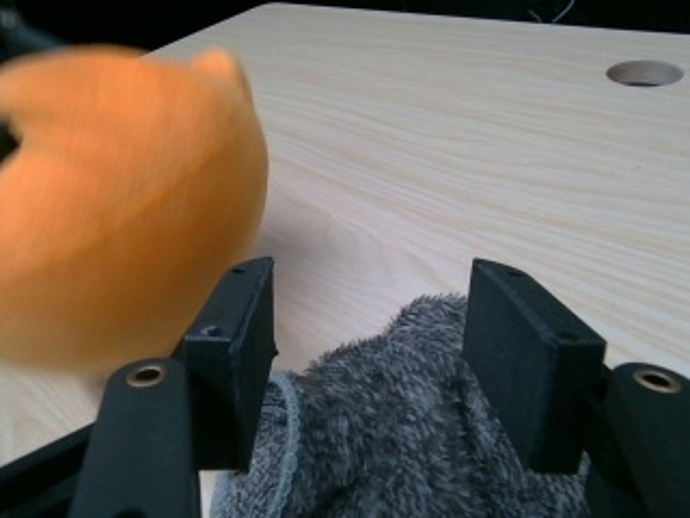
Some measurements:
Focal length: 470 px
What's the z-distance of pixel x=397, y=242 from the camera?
From where the picture was taken, pixel x=397, y=242 is about 26.0 cm away.
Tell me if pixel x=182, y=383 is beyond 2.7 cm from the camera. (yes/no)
Yes
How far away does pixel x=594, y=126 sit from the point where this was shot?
In this image, the depth of pixel x=594, y=126 is roughly 31.8 cm.
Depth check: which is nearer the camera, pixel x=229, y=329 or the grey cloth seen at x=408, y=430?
Out of pixel x=229, y=329 and the grey cloth seen at x=408, y=430, closest to the camera is pixel x=229, y=329.
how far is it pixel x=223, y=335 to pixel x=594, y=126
The distance of pixel x=223, y=335 from pixel x=594, y=126 is about 32.5 cm.
